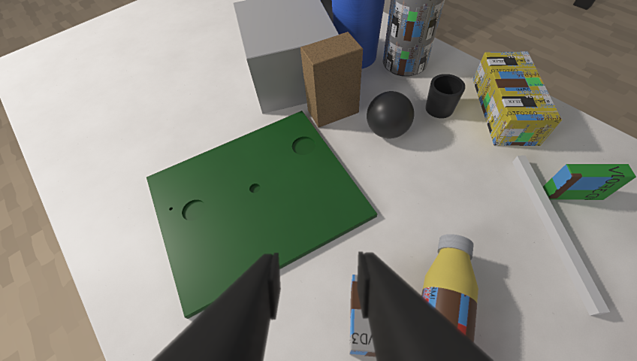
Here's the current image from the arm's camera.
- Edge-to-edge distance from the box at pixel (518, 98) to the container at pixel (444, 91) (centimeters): 3
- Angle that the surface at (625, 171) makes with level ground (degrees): 0
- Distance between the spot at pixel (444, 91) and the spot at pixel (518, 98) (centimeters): 9
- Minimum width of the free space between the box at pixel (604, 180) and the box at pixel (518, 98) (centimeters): 6
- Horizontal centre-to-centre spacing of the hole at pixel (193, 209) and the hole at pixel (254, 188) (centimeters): 7
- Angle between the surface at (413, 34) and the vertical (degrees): 0
